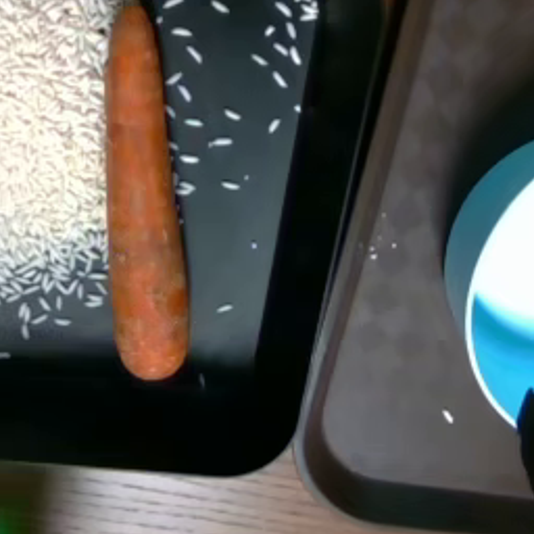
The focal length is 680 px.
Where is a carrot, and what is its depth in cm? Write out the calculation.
Location: (147, 265)
Edges: (124, 9), (157, 379)
Span in pixels = √((157 − 124)² + (379 − 9)²) = 371 px
True span ≈ 12.9 cm
Depth = focal length × true span / span in pixels = 680 × 12.9 / 371 = 23.6 cm
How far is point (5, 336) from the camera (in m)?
0.259
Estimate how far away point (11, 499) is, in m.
0.281
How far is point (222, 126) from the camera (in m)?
0.244
